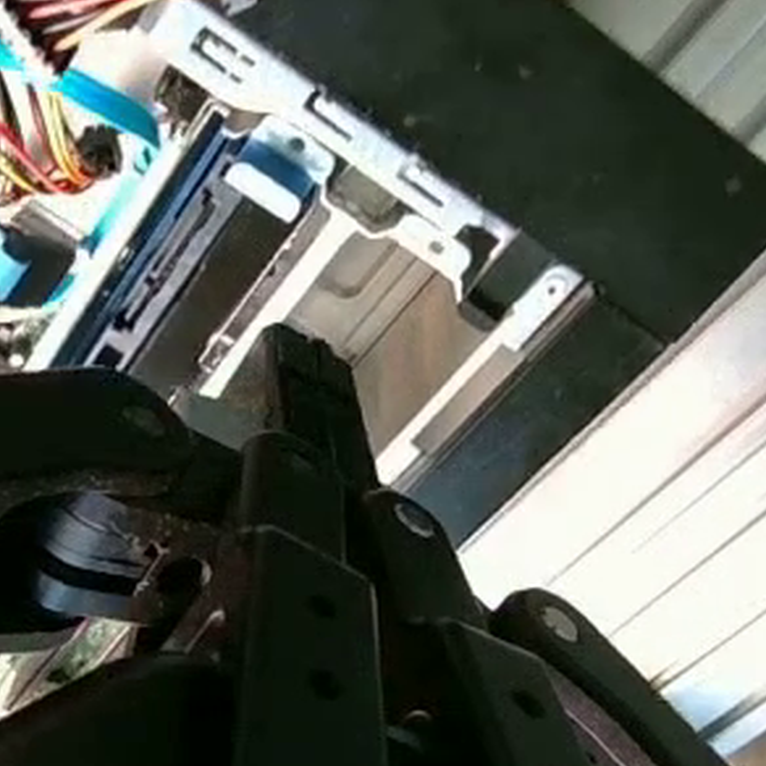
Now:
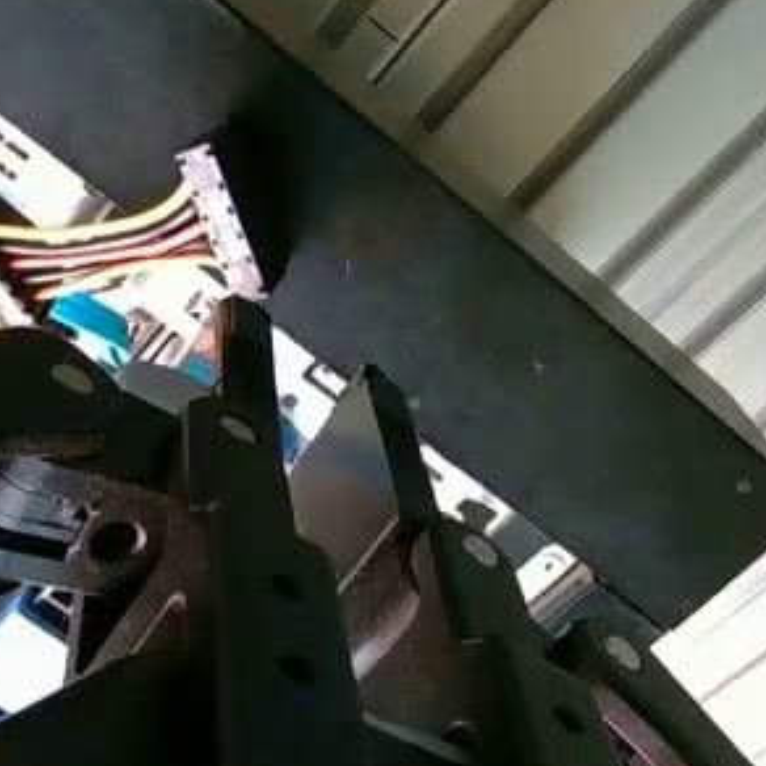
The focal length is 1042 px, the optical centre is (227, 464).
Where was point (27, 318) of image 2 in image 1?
[47, 78]
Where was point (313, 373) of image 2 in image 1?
[314, 104]
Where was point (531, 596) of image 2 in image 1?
[533, 327]
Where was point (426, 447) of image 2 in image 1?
[425, 169]
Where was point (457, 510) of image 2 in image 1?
[457, 240]
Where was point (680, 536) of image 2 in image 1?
[675, 242]
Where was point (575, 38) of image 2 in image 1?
out of view
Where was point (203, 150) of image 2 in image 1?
out of view
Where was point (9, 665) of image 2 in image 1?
hidden
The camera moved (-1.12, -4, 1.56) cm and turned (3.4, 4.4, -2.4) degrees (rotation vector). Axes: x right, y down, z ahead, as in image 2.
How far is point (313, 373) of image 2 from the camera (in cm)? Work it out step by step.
Match in image 1: (314, 104)
Lens distortion: small
With the camera's turn undone = (314, 104) rotated by (-3.4, -4.4, 2.4) degrees = (246, 175)
Parallax in y = 175 - 373 = -198 px
Pixels from centre = 175 - 464 = -289 px
Depth = (focal length * move down - pixels from centre * move ahead) / parallax = (1042 * (-4) - (-289) * 1.56) / (-198) = (-4168 - (-450.84)) / (-198) = -3717.16 / (-198) = 18.8 cm
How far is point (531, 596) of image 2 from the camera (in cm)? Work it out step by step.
Match in image 1: (533, 327)
Lens distortion: small
With the camera's turn undone = (533, 327) rotated by (-3.4, -4.4, 2.4) degrees = (450, 402)
Parallax in y = 402 - 596 = -194 px
Pixels from centre = 402 - 464 = -62 px
Depth = (focal length * move down - pixels from centre * move ahead) / parallax = (1042 * (-4) - (-62) * 1.56) / (-194) = (-4168 - (-96.72)) / (-194) = -4071.28 / (-194) = 21.0 cm
